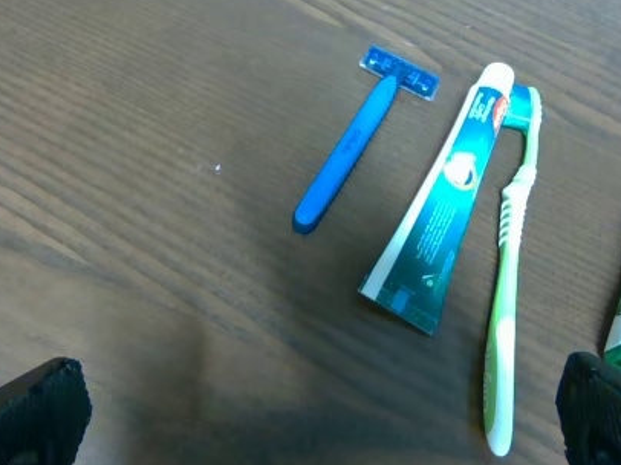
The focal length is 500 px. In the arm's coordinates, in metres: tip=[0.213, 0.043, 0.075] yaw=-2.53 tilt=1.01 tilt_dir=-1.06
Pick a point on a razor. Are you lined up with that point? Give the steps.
Razor: pixel (344, 159)
Going straight down, the gripper lands at: (263, 436)
Gap right in the picture ≈ 0.029 m
Gap up in the picture ≈ 0.116 m
Picture right, in the arm's axes = (cos(yaw), sin(yaw)) = (cos(-2.53), sin(-2.53)) = (-0.819, -0.574)
Picture up, in the arm's axes = (-sin(yaw), cos(yaw)) = (0.574, -0.819)
Move = gap right · picture right + gap up · picture up = 0.029 · (-0.819, -0.574) + 0.116 · (0.574, -0.819) = (0.043, -0.112) m
New position = tip + move = (0.213, 0.043) + (0.043, -0.112) = (0.256, -0.069) m
Length of the move = √(0.043² + (-0.112)²) = 0.120 m
Lined up (within 0.02 m)? 0.120 ≥ 0.02, so no
